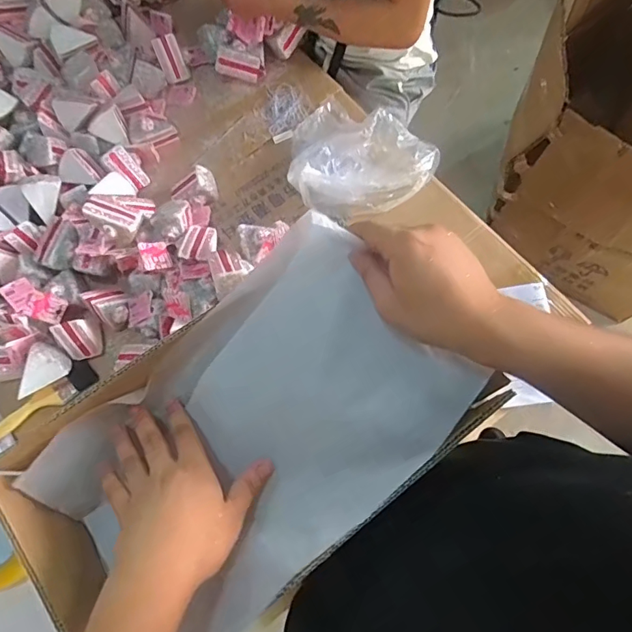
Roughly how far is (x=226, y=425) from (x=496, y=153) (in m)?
1.502

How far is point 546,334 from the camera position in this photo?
343 millimetres

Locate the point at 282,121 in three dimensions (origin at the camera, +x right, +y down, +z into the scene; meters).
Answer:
(-0.072, -0.416, 1.002)

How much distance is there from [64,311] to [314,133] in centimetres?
59.0

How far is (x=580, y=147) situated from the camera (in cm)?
111.7

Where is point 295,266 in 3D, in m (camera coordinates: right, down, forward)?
(-0.018, -0.045, 0.421)

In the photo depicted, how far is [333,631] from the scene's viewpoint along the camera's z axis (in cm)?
43.2

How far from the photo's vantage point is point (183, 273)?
2.674 feet

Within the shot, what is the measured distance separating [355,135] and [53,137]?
590 millimetres

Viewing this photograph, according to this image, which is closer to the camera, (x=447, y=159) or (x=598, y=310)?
(x=598, y=310)

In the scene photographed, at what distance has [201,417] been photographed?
0.441 metres

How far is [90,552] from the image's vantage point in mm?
431

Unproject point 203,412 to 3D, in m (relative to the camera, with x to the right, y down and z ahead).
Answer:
(-0.105, 0.090, 0.436)

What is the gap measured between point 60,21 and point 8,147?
287 mm

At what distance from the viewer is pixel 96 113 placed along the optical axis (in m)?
0.910

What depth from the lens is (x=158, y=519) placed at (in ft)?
1.118

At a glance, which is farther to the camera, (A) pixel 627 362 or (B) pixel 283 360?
(B) pixel 283 360

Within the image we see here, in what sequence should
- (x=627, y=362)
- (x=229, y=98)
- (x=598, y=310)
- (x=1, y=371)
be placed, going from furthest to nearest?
(x=598, y=310) > (x=229, y=98) > (x=1, y=371) > (x=627, y=362)

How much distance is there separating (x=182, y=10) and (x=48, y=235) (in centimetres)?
68.9

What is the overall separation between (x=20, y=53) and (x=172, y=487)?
104.9cm

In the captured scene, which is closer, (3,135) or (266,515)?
(266,515)

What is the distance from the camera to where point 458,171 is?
1.756 m

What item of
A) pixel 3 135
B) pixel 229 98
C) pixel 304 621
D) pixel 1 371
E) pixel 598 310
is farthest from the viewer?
pixel 598 310
